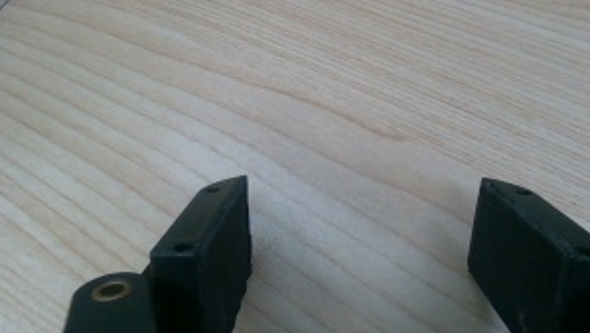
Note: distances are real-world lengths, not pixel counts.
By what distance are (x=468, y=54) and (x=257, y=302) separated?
10.7 centimetres

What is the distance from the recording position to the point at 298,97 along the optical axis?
137 millimetres

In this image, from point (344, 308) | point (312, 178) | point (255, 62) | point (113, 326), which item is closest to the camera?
point (113, 326)

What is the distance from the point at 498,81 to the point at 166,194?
108 millimetres

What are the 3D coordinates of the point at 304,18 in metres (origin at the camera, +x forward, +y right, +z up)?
(0.157, 0.004, 0.053)

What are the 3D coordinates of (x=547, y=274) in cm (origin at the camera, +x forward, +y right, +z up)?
(6.5, 4.0, -1.7)

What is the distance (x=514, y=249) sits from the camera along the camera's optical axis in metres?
0.074

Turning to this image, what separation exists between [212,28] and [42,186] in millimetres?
76

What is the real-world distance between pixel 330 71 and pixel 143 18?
0.072m

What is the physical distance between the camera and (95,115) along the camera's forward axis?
137 mm

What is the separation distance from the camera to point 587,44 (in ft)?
0.472

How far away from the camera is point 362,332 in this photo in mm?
97

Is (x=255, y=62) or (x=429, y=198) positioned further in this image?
(x=255, y=62)

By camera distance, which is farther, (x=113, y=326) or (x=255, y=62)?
(x=255, y=62)

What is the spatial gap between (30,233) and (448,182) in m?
0.113

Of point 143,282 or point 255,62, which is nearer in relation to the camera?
point 143,282

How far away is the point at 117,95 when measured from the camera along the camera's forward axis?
0.463 ft

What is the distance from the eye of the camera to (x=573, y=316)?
0.062 m

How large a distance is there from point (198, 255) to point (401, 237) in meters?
0.062

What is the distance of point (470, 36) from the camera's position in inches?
5.85

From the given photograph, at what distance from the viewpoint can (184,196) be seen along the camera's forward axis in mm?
119

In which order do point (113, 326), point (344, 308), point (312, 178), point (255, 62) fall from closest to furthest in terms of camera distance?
1. point (113, 326)
2. point (344, 308)
3. point (312, 178)
4. point (255, 62)

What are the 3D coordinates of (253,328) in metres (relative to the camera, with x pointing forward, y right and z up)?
(0.099, -0.010, -0.038)
